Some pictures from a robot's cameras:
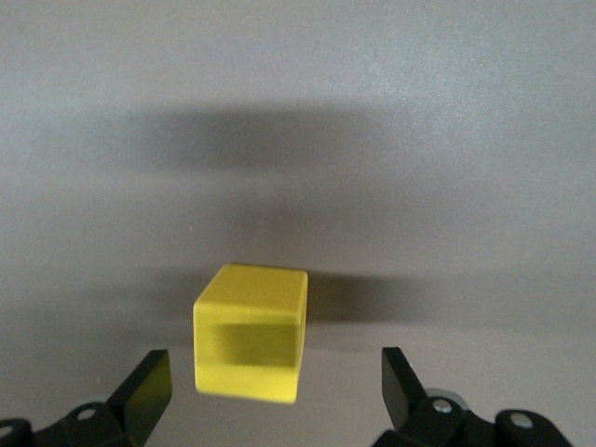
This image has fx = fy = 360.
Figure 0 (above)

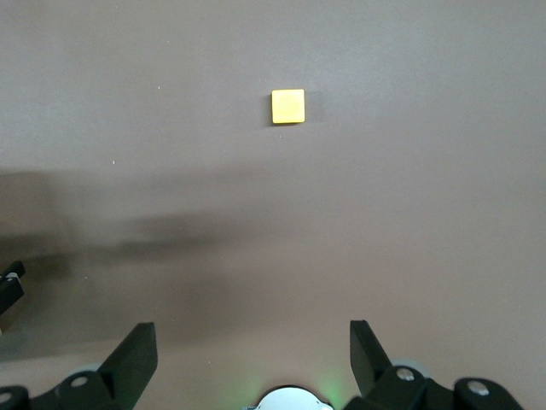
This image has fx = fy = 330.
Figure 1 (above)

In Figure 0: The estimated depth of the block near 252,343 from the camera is 0.176 m.
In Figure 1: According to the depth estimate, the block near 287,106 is 0.523 m from the camera.
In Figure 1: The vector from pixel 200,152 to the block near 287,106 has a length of 0.173 m.
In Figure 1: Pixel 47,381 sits 0.706 m from the camera.
